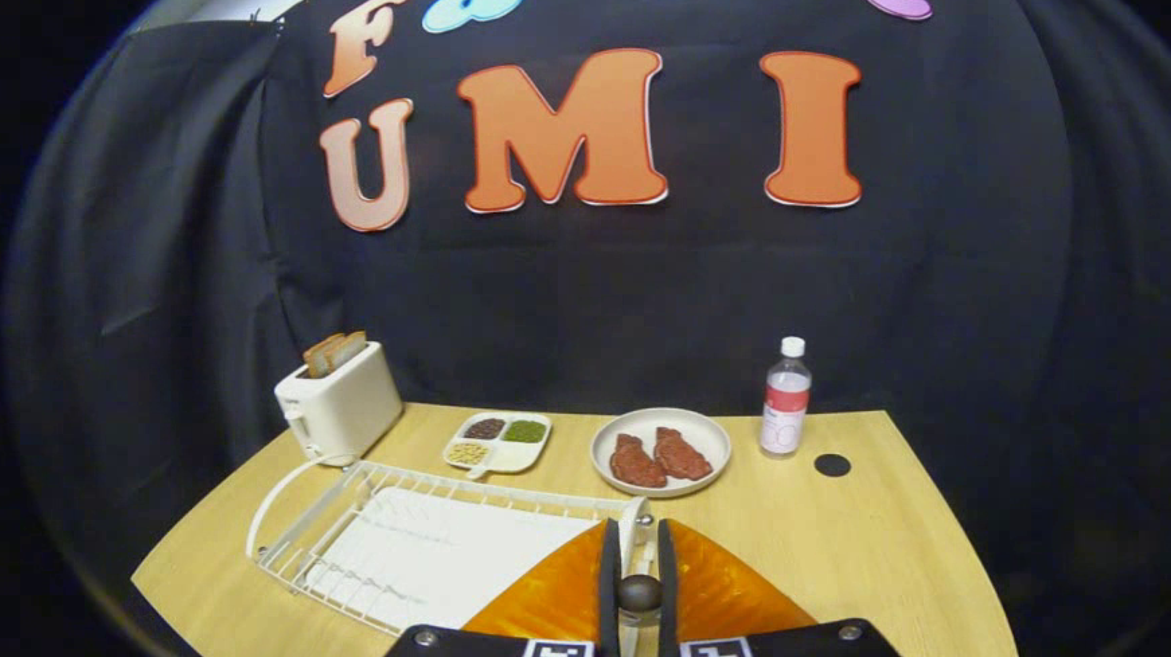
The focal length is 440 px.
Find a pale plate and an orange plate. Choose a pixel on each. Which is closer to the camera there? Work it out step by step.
Pale plate: pixel (607, 437), depth: about 61.9 cm
Orange plate: pixel (549, 598), depth: about 8.8 cm
Comparison: 8.8 < 61.9
Closer to the camera: orange plate
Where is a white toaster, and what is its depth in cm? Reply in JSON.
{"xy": [342, 401], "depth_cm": 54.0}
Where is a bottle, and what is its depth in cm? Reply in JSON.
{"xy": [787, 398], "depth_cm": 52.0}
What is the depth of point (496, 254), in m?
0.710
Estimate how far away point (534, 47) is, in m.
0.542
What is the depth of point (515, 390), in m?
0.820
